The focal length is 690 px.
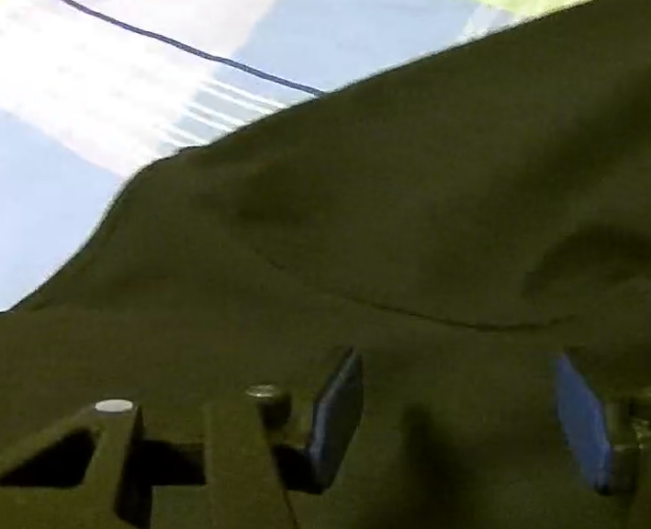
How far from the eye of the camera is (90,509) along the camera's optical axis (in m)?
0.075

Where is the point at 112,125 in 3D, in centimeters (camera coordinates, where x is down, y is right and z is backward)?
(-5.6, -9.2, -27.6)

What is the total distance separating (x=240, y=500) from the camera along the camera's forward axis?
0.080m

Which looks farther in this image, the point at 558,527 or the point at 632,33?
the point at 632,33

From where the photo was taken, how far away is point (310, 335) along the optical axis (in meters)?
0.200

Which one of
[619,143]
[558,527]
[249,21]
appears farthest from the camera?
[249,21]

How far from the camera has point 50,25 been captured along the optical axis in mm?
325

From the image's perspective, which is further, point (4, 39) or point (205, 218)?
point (4, 39)

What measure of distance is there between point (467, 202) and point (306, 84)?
85mm

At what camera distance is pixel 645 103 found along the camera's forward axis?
210 mm

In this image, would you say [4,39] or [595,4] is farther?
[4,39]

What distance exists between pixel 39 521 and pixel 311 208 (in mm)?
167

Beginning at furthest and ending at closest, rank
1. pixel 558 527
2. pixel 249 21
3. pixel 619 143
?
pixel 249 21 → pixel 619 143 → pixel 558 527

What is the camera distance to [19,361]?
221 millimetres

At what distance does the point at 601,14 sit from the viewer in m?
0.234

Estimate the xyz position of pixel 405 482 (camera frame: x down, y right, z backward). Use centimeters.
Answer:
(5.7, 1.9, -17.3)

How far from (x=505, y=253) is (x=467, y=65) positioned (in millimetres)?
78

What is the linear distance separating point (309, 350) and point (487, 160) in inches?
3.31

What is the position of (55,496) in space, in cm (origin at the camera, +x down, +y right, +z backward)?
(2.8, -3.4, -7.7)

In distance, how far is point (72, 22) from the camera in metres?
0.319

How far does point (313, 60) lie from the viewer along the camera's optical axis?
0.262 metres

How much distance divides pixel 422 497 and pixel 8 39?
311mm
